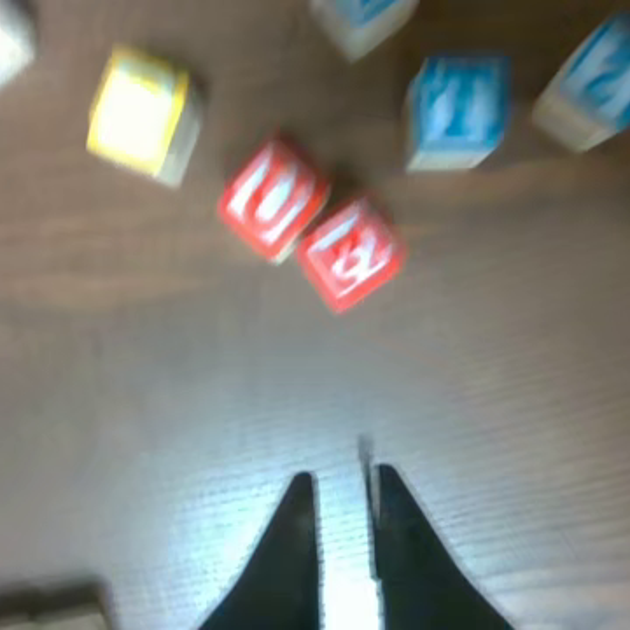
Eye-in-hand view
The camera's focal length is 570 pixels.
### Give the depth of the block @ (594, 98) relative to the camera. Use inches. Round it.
8 in

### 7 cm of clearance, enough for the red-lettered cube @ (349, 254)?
Yes

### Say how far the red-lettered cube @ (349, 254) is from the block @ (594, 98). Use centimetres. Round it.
11 cm

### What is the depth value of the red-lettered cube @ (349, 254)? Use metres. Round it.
0.21 m

